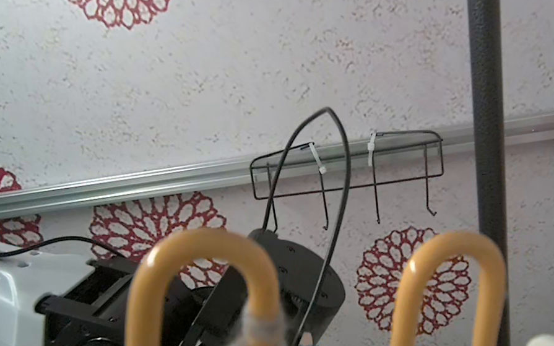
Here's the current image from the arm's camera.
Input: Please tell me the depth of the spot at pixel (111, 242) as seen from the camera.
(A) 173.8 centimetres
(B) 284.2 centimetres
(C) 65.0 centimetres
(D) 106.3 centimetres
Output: C
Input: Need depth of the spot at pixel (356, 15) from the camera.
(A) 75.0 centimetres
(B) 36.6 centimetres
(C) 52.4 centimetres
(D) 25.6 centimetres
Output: C
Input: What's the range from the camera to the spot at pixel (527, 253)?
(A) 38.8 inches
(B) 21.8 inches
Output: B
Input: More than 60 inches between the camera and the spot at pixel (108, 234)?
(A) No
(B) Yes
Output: A
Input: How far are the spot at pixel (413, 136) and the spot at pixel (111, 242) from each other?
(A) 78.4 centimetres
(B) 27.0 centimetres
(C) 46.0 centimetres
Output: C
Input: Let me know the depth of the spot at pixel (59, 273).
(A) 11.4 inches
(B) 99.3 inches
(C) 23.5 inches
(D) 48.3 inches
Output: A
